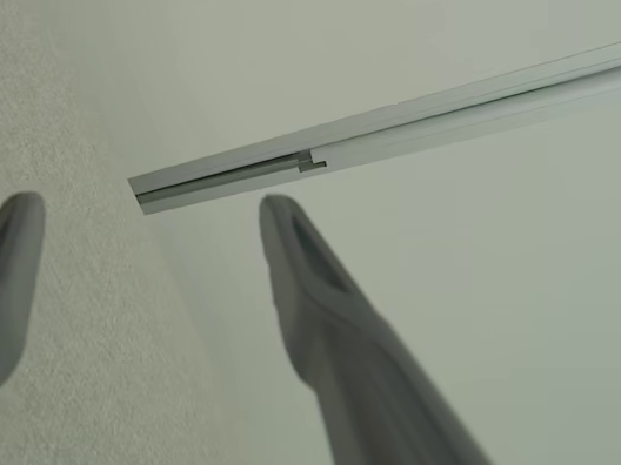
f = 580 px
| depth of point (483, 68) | 71.8 centimeters |
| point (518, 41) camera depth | 70.4 centimeters |
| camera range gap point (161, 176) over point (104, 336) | 44.9 centimeters |
